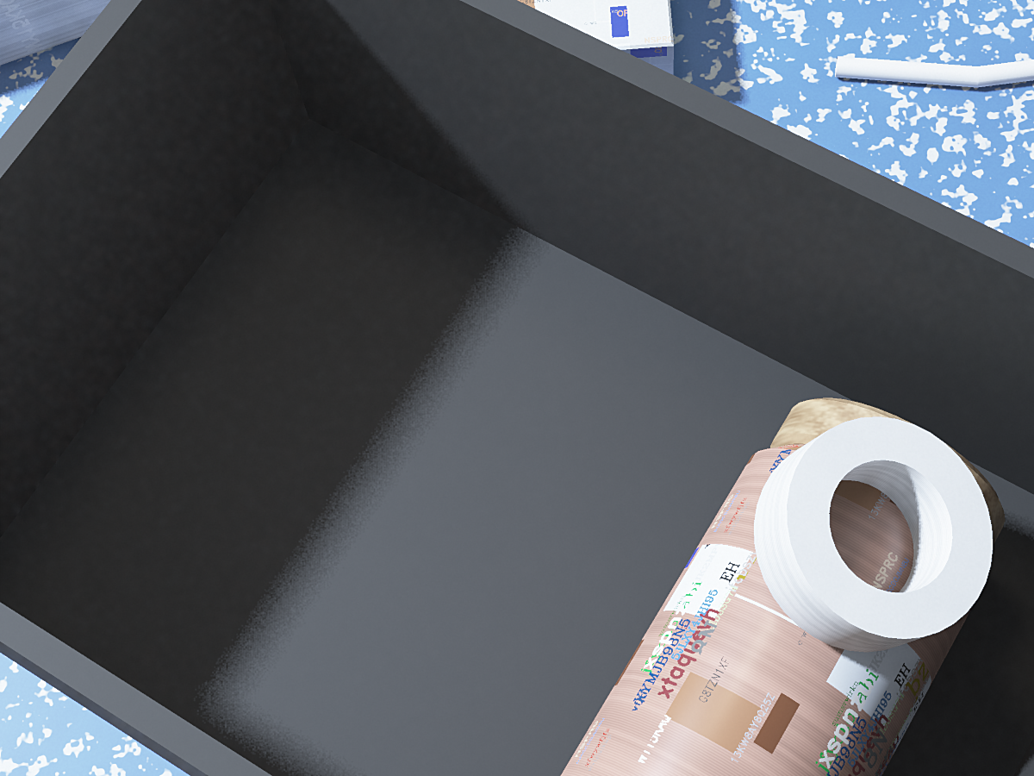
What's the camera depth reading for point 150,477, in inches? Return JSON. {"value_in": 20.9}
Estimate the distance between the camera and point 898,282. Give it in inches. Return JSON. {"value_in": 17.6}
Checking: how far is point 459,578 from my camera right now, in inches? Return JSON. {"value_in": 20.2}
Where along the depth axis is point 1008,615, counting from the camera, in inches? Return JSON. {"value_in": 19.6}
Between point 459,578 and point 940,597, how far is it, in inches? Return JSON. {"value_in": 6.0}
